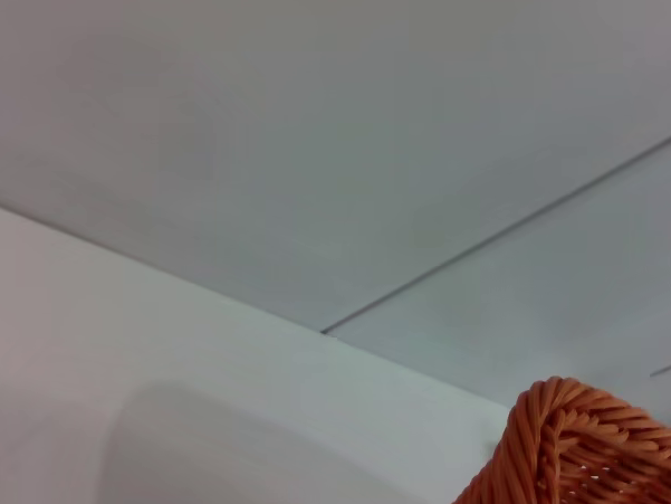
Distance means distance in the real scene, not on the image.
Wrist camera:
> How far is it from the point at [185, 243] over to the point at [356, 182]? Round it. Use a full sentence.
Measured in 3D, the distance from the point at [185, 243] to the point at [356, 182] is 9 centimetres.
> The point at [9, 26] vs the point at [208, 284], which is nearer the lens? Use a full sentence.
In the comparison between the point at [9, 26] and the point at [208, 284], the closer to the camera is the point at [9, 26].
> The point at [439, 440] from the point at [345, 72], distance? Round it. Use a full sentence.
From the point at [439, 440] to the point at [345, 72] it is 32 centimetres.
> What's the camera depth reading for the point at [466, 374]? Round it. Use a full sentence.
Seen from the camera, the point at [466, 374] lies at a depth of 56 centimetres.
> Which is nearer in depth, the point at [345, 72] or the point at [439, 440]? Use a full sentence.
Checking the point at [345, 72] against the point at [439, 440], the one with less depth is the point at [345, 72].
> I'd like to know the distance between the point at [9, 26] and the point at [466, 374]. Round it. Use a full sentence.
The vector from the point at [9, 26] to the point at [466, 374] has a length of 44 centimetres.
